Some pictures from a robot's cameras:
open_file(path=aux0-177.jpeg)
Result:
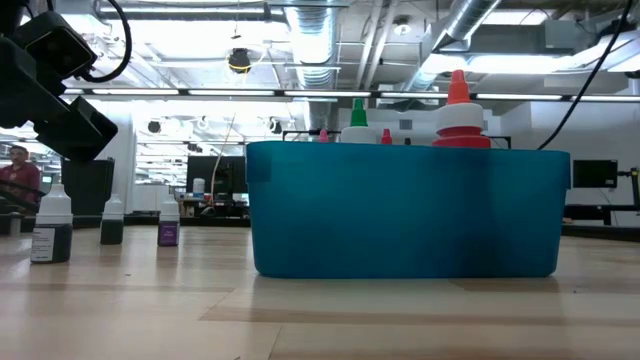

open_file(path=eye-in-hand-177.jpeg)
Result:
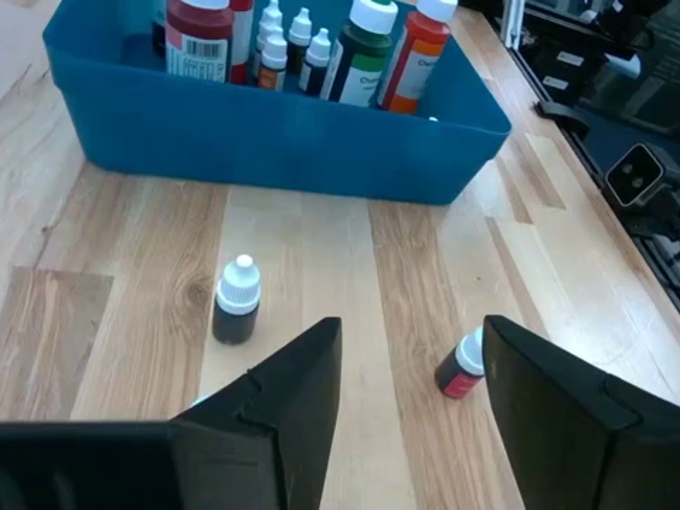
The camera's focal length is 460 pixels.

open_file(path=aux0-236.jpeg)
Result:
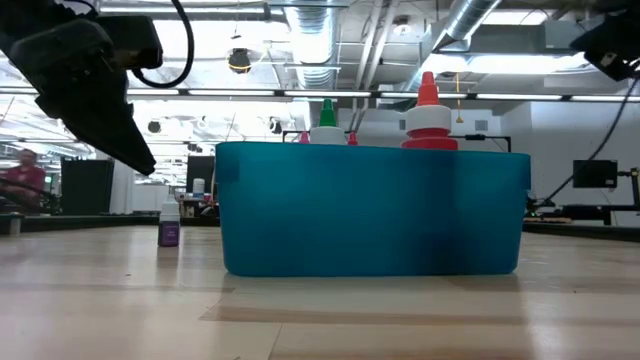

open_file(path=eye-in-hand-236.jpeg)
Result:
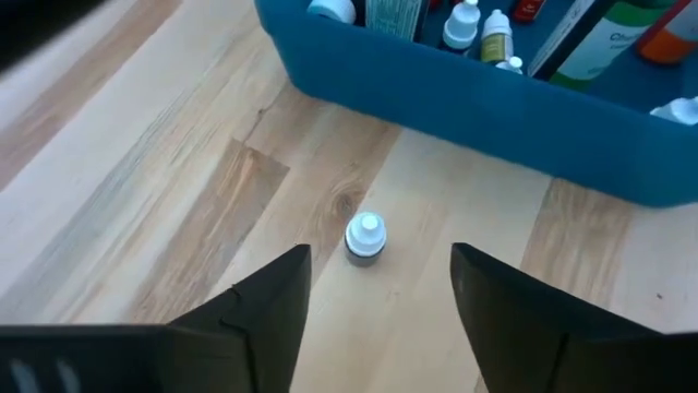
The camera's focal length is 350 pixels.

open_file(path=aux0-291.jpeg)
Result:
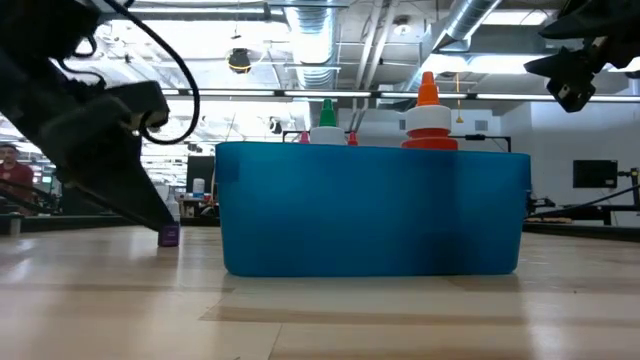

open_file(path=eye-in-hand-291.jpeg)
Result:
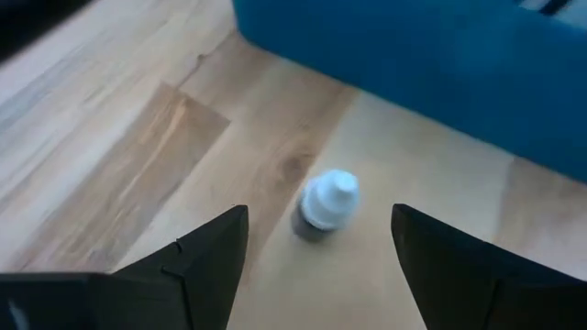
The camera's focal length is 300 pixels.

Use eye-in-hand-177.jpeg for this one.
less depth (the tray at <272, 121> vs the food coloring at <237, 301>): the food coloring
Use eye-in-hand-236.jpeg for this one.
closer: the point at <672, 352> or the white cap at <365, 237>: the point at <672, 352>
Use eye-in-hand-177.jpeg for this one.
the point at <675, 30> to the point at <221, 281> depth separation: 120cm
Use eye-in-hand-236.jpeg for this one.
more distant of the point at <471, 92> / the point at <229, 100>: the point at <229, 100>
